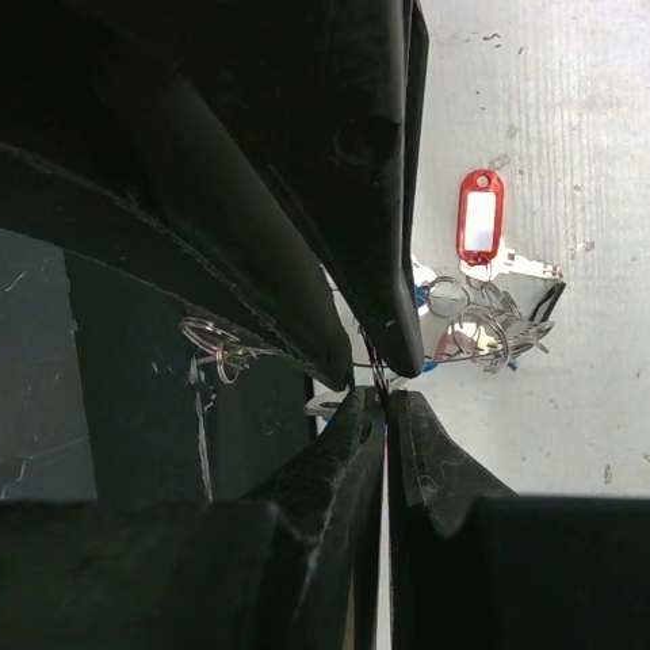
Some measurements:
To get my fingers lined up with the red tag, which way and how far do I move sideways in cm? right: 4.7
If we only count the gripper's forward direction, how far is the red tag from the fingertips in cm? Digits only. 16.5
